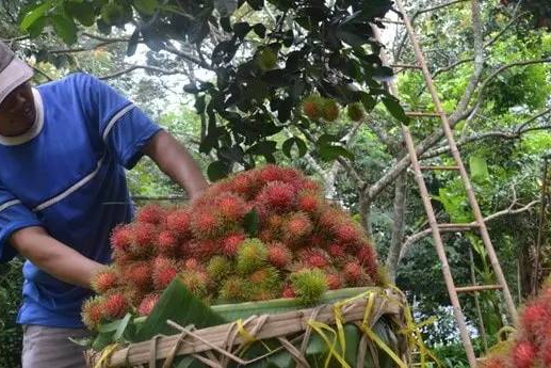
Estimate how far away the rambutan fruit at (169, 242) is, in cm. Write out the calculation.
Opposite edges: (167, 230), (167, 255)
Actual size ≈ 4.0 cm
Apparent size = 255 − 230 = 25 px
Focal length ≈ 750 px
Depth = focal length × actual size ÷ apparent size = 750 × 4.0 ÷ 25 = 120.0 cm
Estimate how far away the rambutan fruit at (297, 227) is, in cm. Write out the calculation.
Opposite edges: (298, 211), (298, 242)
Actual size ≈ 4.7 cm
Apparent size = 242 − 211 = 31 px
Depth = focal length × actual size ÷ apparent size = 750 × 4.7 ÷ 31 = 113.7 cm
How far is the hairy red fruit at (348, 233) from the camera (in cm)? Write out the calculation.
Opposite edges: (335, 234), (357, 234)
Actual size ≈ 3.6 cm
Apparent size = 357 − 335 = 22 px
Depth = focal length × actual size ÷ apparent size = 750 × 3.6 ÷ 22 = 122.7 cm
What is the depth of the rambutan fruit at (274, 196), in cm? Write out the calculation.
Opposite edges: (256, 197), (296, 197)
Actual size ≈ 6.5 cm
Apparent size = 296 − 256 = 40 px
Depth = focal length × actual size ÷ apparent size = 750 × 6.5 ÷ 40 = 121.9 cm
